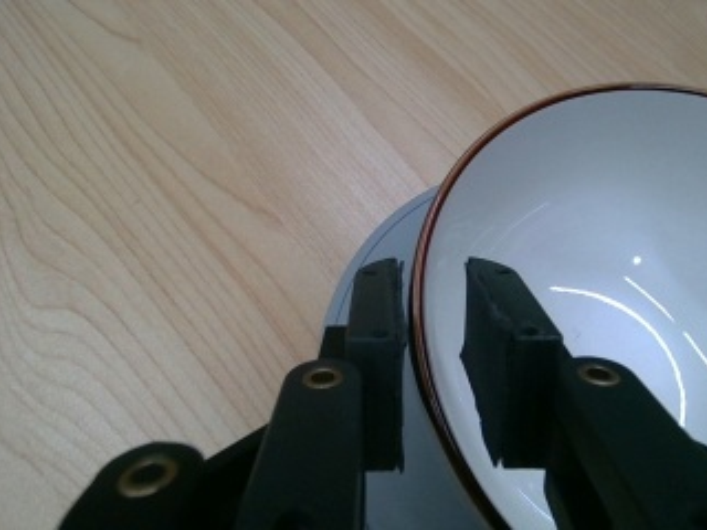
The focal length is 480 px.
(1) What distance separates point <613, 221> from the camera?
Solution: 14.7 cm
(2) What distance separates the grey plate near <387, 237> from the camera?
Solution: 16.9 cm
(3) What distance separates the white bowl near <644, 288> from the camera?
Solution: 15.6 cm
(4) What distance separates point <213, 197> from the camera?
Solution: 18.2 cm
